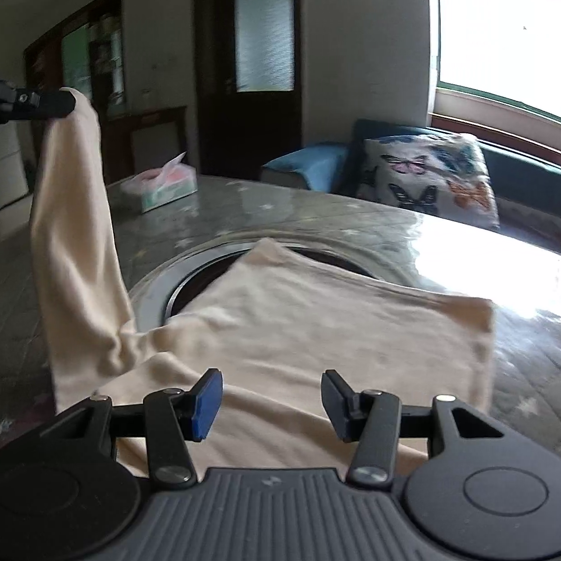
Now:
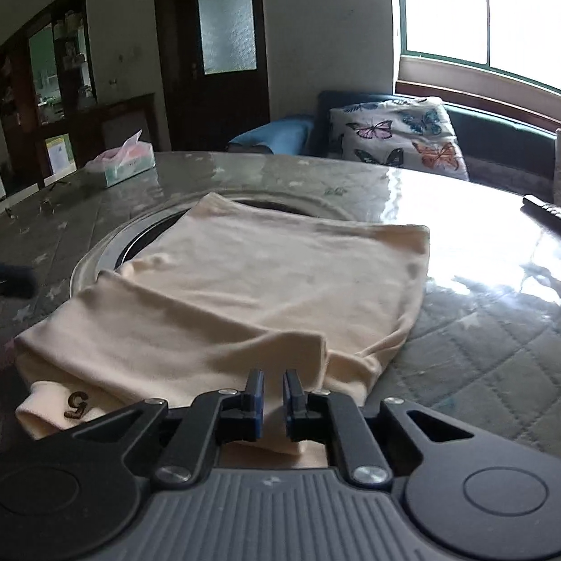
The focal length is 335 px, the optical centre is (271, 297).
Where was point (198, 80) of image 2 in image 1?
[231, 97]
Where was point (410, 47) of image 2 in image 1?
[444, 78]
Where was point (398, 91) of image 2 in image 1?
[432, 124]
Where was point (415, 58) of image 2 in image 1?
[450, 91]
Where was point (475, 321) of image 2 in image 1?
[533, 408]
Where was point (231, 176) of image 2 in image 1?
[281, 217]
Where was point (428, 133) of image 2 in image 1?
[462, 171]
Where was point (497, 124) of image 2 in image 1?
[529, 165]
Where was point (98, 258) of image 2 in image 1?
[140, 302]
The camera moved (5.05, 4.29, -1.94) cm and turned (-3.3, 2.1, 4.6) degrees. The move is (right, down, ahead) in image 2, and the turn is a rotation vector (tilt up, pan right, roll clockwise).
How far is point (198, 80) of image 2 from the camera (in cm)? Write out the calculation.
In image 1: (231, 97)
Lens distortion: too large to triangulate
Depth by eye ≈ 213.7 cm
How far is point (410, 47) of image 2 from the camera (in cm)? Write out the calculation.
In image 1: (444, 78)
Lens distortion: too large to triangulate
Depth by eye ≈ 180.6 cm
